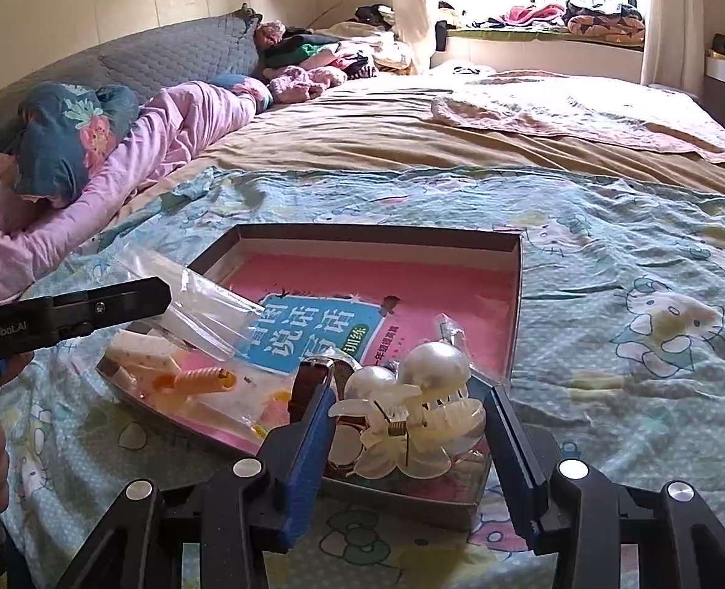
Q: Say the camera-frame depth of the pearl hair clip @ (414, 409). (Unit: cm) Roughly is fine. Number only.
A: 10
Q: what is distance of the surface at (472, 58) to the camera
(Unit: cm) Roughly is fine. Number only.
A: 227
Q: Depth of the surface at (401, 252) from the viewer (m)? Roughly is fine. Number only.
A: 0.34
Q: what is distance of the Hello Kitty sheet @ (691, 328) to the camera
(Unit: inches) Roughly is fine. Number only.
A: 8
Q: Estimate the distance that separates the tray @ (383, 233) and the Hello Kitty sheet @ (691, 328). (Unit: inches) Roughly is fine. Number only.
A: 11
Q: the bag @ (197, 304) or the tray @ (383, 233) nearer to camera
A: bag
